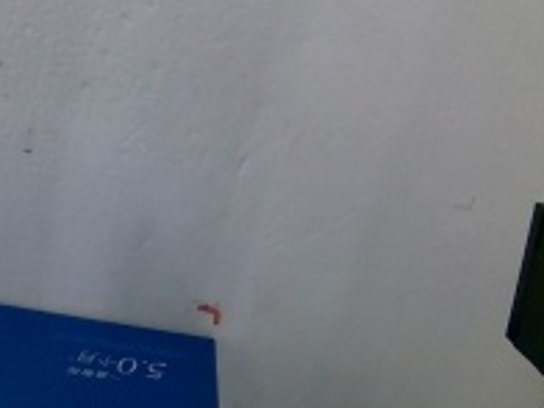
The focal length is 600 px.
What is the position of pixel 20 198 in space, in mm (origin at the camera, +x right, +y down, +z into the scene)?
(-92, -2, 210)

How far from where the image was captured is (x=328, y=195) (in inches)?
8.88

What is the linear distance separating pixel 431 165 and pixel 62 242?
0.451ft

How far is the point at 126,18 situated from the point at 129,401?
126mm

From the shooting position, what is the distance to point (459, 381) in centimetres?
25.8

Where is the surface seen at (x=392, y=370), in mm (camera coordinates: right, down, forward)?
(47, 67, 252)

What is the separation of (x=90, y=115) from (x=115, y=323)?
8.2 cm

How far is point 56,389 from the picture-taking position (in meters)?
0.185

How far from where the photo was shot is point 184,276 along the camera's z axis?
0.228 meters

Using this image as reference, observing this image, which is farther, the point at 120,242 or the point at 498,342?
the point at 498,342

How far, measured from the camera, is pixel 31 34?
0.194 meters

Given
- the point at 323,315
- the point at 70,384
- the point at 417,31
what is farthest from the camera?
the point at 323,315

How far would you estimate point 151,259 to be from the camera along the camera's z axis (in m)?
0.224

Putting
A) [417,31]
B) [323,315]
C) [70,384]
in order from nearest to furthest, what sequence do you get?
[70,384], [417,31], [323,315]

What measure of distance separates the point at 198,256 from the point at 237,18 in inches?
3.42

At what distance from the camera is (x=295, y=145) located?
8.59 inches

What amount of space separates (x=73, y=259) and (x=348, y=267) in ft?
0.341

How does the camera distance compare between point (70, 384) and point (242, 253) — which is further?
point (242, 253)

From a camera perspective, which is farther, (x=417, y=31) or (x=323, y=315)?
(x=323, y=315)

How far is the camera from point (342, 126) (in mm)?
218

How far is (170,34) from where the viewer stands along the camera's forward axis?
20.1cm

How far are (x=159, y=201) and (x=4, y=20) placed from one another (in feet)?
0.269

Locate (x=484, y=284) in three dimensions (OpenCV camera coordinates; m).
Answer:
(0.079, 0.031, 0.245)
